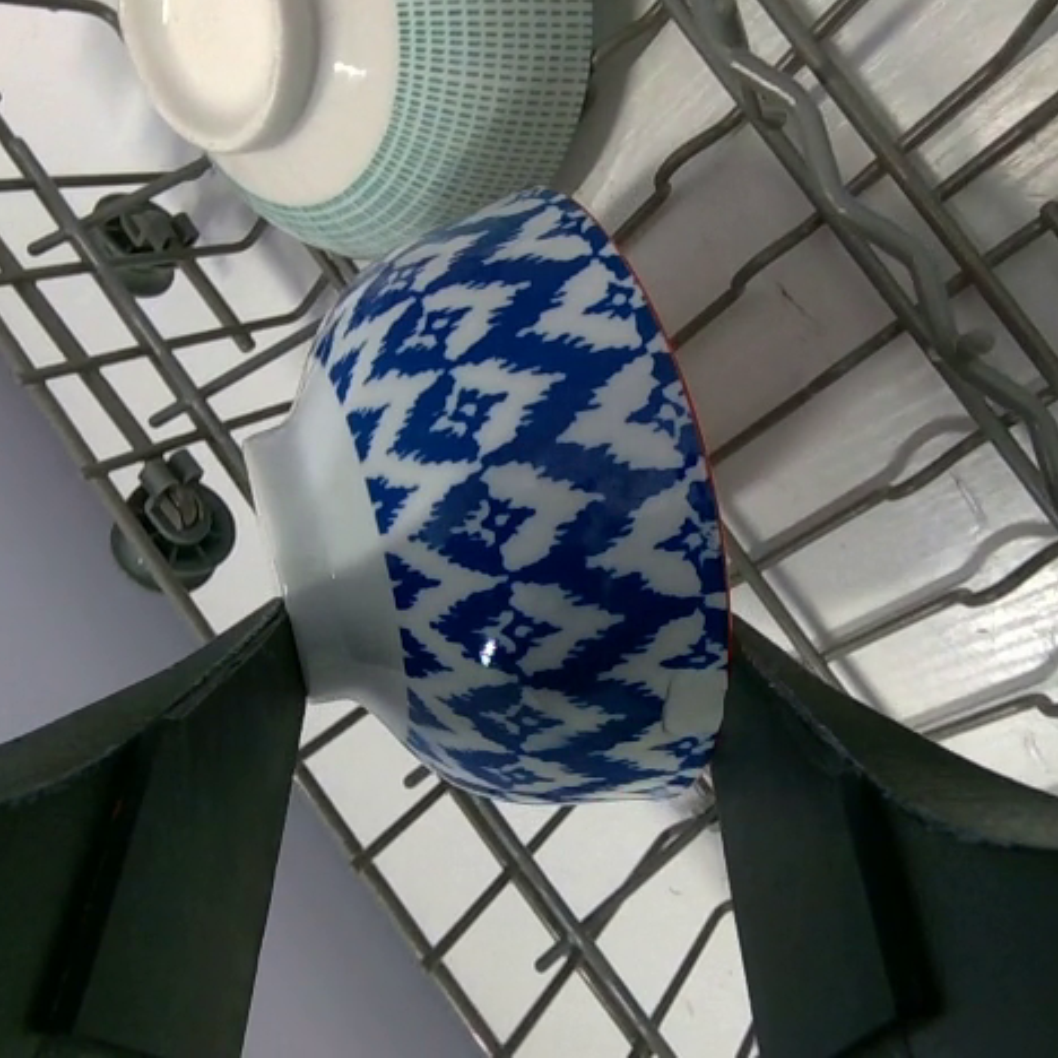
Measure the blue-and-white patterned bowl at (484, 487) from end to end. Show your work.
Physical size: about 8.8 cm
Edge pixels: (414, 245), (571, 800)
Apparent size = sqrt((571 - 414)^2 + (800 - 245)^2) = 577 px
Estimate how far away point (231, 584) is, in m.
0.375
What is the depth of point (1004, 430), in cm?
18.4
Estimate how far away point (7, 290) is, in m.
0.389
